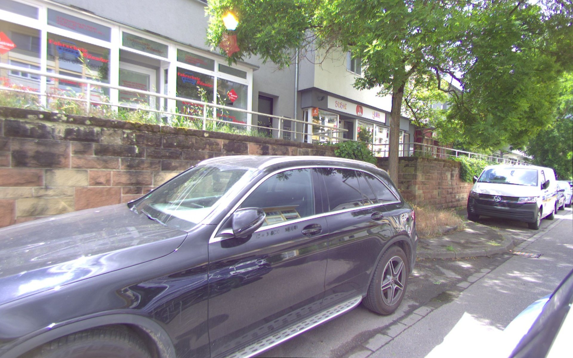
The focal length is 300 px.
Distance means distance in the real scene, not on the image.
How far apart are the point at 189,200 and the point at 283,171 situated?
4.57 ft

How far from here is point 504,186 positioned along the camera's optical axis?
366 inches

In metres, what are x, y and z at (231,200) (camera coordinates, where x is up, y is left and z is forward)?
(-0.29, 0.61, 3.53)

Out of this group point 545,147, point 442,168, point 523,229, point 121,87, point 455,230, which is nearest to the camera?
point 121,87

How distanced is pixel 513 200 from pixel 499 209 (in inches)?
16.9

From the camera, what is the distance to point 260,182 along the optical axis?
88.2 inches

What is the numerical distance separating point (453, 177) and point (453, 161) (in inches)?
24.4

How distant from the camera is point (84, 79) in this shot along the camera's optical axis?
11.9 ft

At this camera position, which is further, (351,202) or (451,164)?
(451,164)

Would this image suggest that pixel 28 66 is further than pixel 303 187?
Yes

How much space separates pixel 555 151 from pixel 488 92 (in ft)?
101

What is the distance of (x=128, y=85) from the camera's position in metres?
3.97

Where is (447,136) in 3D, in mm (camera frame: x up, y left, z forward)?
(1409, -6189, 11097)

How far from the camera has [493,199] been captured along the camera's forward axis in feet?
30.3

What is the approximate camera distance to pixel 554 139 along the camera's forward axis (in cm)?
2697

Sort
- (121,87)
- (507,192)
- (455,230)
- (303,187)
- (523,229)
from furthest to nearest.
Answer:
(507,192), (523,229), (455,230), (121,87), (303,187)

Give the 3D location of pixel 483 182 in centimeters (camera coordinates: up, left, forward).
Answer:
(-22, -674, 993)

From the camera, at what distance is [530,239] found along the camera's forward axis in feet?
23.5

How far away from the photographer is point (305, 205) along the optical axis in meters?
4.02

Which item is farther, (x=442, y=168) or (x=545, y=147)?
(x=545, y=147)

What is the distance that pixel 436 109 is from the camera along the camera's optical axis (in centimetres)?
1157

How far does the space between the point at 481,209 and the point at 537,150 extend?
27.5 metres

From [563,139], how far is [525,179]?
23390mm
